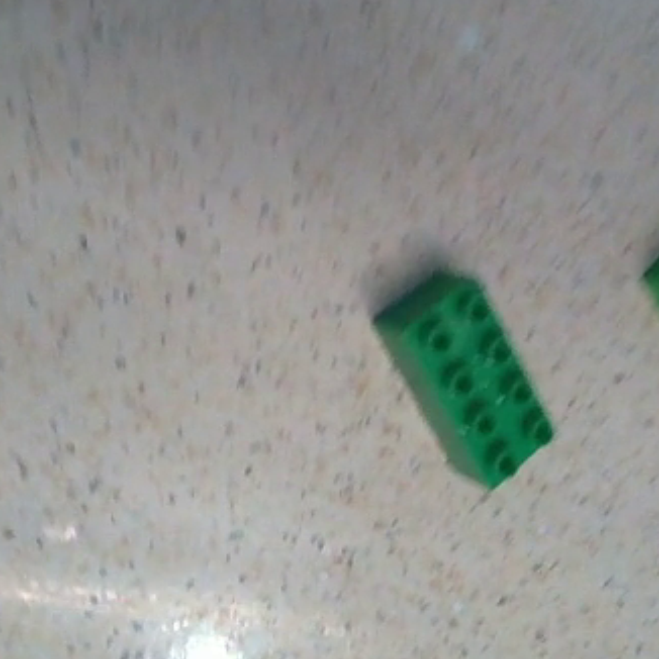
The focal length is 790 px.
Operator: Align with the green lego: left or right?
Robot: right
